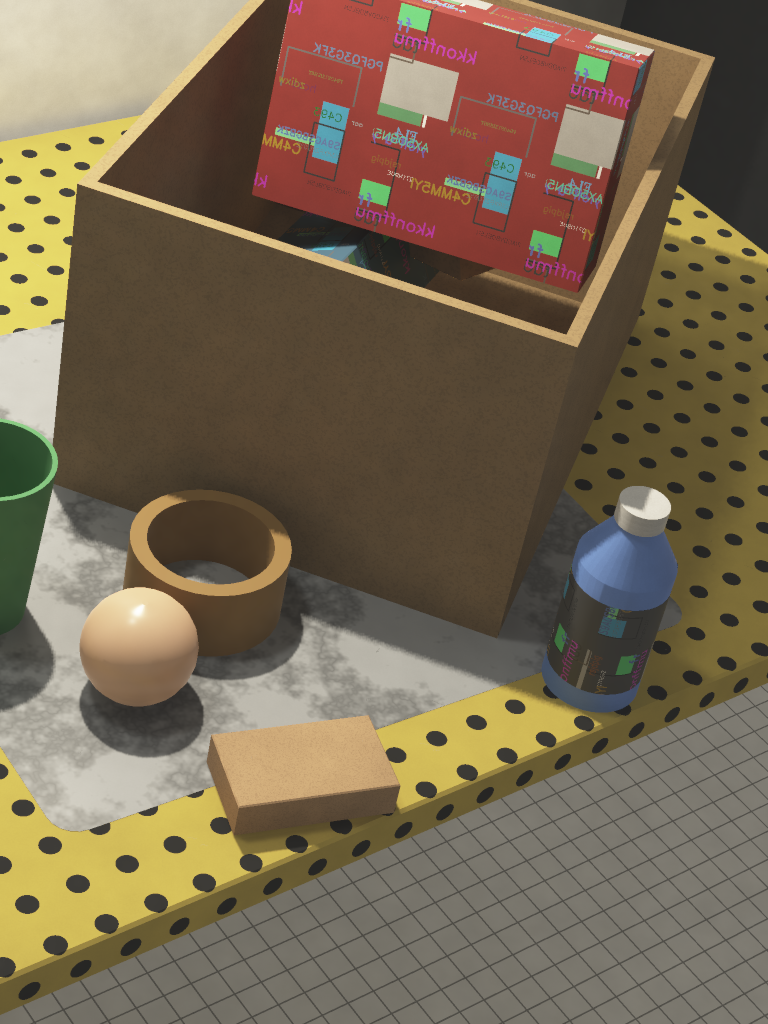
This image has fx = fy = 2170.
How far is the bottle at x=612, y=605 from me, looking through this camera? Estimated at 124 cm.
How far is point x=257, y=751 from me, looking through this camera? Estimated at 119 cm.
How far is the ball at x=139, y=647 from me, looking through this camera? Estimated at 119 cm.
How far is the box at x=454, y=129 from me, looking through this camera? Estimated at 137 cm.
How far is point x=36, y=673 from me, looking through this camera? Estimated at 124 cm.
